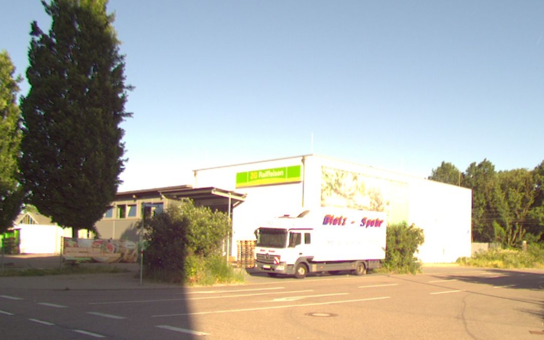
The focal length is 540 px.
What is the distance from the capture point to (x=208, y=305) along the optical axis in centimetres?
1627

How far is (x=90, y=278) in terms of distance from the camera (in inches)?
1052

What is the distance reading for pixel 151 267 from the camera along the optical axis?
25.4 meters

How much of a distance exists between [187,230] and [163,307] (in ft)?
29.9

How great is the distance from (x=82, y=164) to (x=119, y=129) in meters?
2.81

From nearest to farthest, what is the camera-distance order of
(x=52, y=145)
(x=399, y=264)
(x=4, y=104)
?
(x=52, y=145), (x=399, y=264), (x=4, y=104)

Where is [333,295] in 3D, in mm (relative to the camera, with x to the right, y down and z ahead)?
(2400, 4777, 20640)

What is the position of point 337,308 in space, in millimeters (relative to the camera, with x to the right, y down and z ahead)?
(1876, 3860, 15044)

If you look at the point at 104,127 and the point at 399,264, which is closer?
the point at 104,127

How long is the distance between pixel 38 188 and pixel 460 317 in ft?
69.0

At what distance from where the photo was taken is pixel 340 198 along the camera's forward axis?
135ft

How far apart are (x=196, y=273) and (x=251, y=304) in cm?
680

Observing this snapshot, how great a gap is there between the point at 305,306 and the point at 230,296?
4.87 m

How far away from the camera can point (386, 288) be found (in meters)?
24.8

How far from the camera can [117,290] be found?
71.9ft

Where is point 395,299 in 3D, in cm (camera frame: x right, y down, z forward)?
(452, 458, 1906)

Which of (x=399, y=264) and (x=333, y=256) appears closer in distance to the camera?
(x=333, y=256)

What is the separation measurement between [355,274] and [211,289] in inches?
407

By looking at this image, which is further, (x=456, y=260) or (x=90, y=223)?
(x=456, y=260)

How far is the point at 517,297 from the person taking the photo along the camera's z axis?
2111cm

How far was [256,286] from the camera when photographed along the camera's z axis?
2478cm

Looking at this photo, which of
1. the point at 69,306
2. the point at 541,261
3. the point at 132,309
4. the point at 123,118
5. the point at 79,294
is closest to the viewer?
the point at 132,309

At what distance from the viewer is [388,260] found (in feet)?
109
